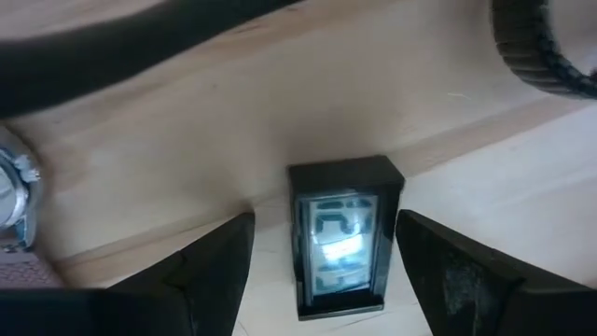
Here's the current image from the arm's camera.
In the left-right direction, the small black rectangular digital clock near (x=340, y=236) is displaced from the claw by 4 millimetres right.
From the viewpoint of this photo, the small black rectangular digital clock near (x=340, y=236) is 102 millimetres away.
